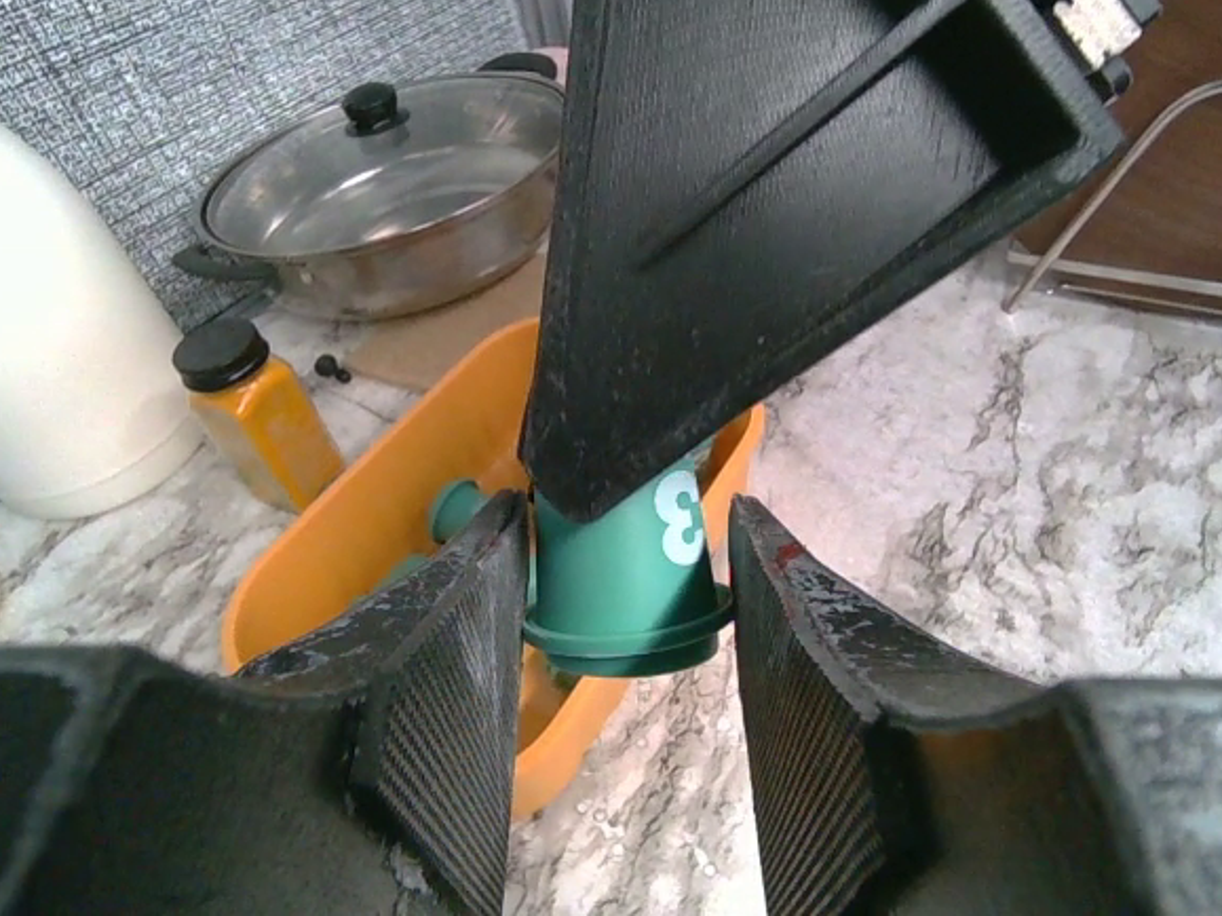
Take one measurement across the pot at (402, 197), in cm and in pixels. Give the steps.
True span ≈ 15.4 cm
Edge pixels: (351, 91), (395, 314)
Apparent span = √((395 − 351)² + (314 − 91)²) = 227 px
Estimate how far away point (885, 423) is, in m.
0.46
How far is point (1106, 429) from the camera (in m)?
0.43
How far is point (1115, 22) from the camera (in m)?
0.10
